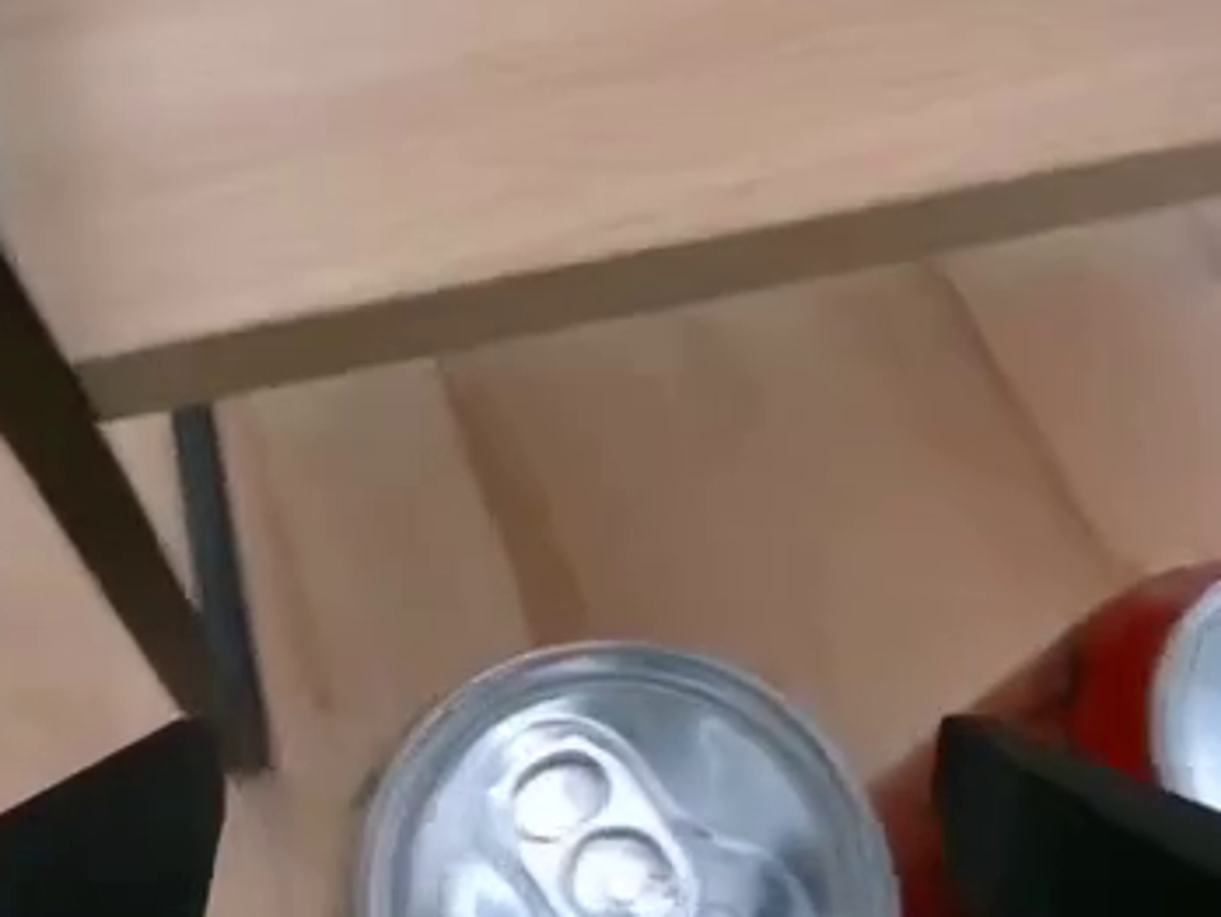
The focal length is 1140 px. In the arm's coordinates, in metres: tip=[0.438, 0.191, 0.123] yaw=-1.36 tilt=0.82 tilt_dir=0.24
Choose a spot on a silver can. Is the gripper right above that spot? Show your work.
Silver can: pixel (627, 887)
Going straight down, the gripper lands at: (581, 796)
Gap right in the picture ~ 0.005 m
Gap up in the picture ~ -0.009 m
Picture right, in the arm's axes = (cos(yaw), sin(yaw)) = (cos(-1.36), sin(-1.36)) = (0.209, -0.978)
Picture up, in the arm's axes = (-sin(yaw), cos(yaw)) = (0.978, 0.209)
Move = gap right * picture right + gap up * picture up = 0.005 * (0.209, -0.978) + (-0.009) * (0.978, 0.209) = (-0.008, -0.007) m
New position = tip + move = (0.438, 0.191) + (-0.008, -0.007) = (0.430, 0.184) m
Length of the move = sqrt((-0.008)**2 + (-0.007)**2) = 0.011 m
Lined up (within 0.02 m)? 0.011 < 0.02, so yes
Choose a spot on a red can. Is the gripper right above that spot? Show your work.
Red can: pixel (1079, 694)
Going straight down, the gripper lands at: (581, 796)
Gap right in the picture ~ 0.063 m
Gap up in the picture ~ 0.015 m
Picture right, in the arm's axes = (cos(yaw), sin(yaw)) = (cos(-1.36), sin(-1.36)) = (0.209, -0.978)
Picture up, in the arm's axes = (-sin(yaw), cos(yaw)) = (0.978, 0.209)
Move = gap right * picture right + gap up * picture up = 0.063 * (0.209, -0.978) + 0.015 * (0.978, 0.209) = (0.028, -0.058) m
New position = tip + move = (0.438, 0.191) + (0.028, -0.058) = (0.466, 0.133) m
Length of the move = sqrt(0.028**2 + (-0.058)**2) = 0.064 m
Lined up (within 0.02 m)? 0.064 >= 0.02, so no
